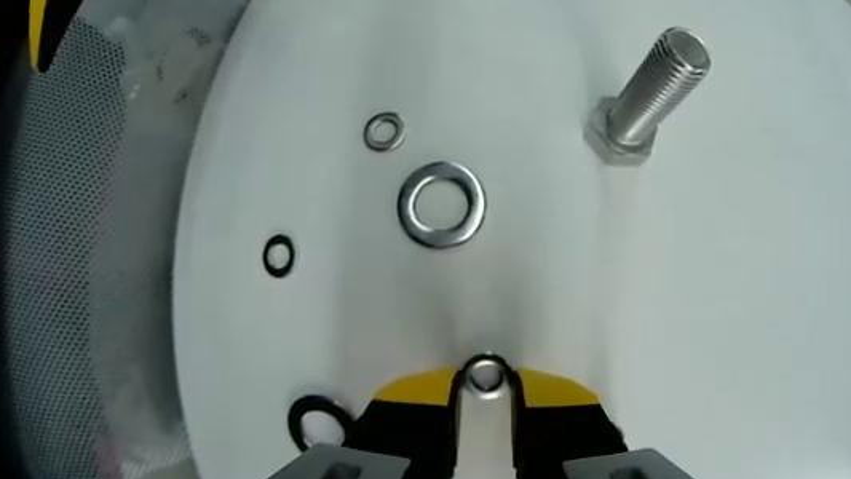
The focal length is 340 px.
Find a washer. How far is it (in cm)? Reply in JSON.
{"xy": [444, 170], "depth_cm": 13.9}
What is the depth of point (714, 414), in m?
0.115
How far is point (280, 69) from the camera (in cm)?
15.5
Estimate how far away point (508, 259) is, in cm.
13.2
